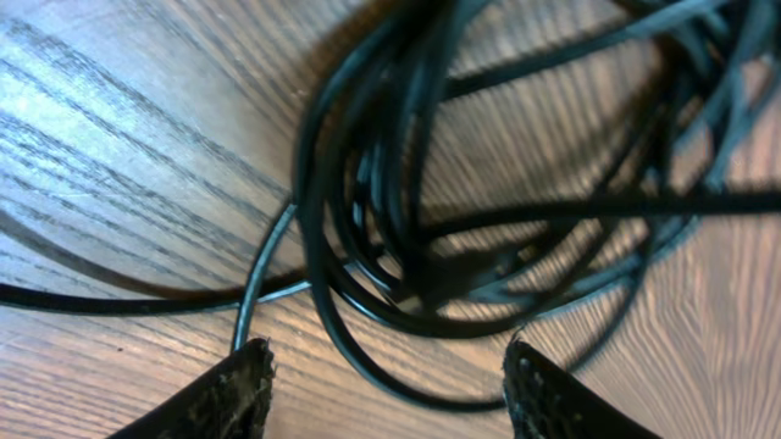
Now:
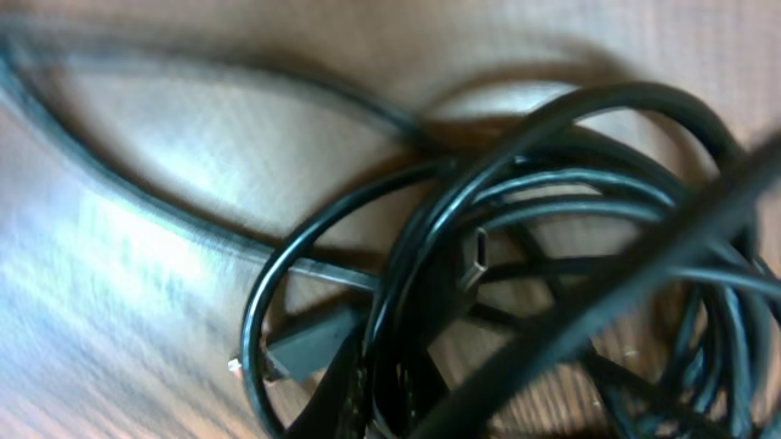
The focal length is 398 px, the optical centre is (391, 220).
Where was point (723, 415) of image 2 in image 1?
out of view
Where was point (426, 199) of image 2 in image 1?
moved
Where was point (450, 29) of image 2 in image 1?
out of view
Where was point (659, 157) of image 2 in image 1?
out of view
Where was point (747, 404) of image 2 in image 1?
out of view
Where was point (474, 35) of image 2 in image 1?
out of view
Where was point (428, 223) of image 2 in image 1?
moved
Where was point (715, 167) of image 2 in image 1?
out of view
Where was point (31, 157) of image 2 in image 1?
out of view
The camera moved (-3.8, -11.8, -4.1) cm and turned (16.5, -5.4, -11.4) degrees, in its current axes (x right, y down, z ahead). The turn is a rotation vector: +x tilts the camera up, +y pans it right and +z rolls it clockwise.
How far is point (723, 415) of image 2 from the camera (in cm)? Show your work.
Match in image 1: out of view, so can't triangulate
Depth by eye ≈ 11.6 cm
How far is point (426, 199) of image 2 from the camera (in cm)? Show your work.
Match in image 1: it moved, so can't triangulate
Depth by eye ≈ 8.7 cm
